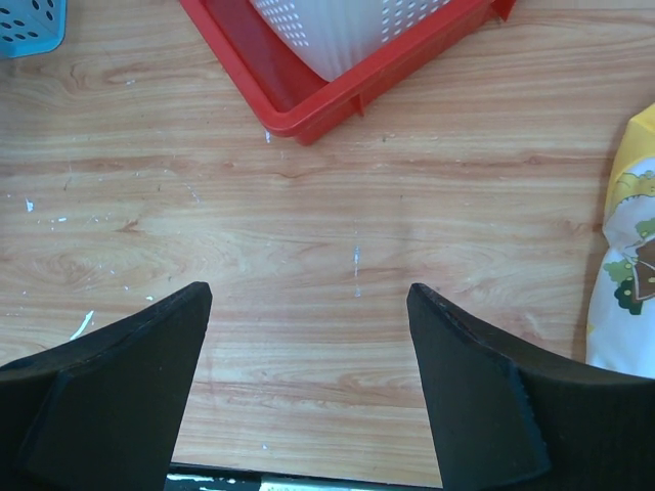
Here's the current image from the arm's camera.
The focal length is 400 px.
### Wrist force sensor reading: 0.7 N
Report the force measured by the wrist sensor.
The wrist sensor measures a force of 0.7 N.

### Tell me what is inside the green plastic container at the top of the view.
The plastic container at the top is red, not green, and it holds a white perforated item.

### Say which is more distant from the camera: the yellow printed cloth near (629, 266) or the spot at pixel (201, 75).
the spot at pixel (201, 75)

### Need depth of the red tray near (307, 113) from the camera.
~10.9 inches

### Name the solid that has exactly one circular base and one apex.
A cone

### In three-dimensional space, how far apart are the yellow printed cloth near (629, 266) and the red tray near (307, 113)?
~9.6 inches

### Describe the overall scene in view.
A wood-grain surface with some pale scuffs fills most of the view, with two dark gripper fingers reaching in from the bottom. A red plastic container holding a white perforated item sits at the top, and part of a blue perforated item shows in the top-left corner. On the right edge is a white and yellow printed item that looks like fabric.

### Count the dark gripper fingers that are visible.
Two gripper fingers

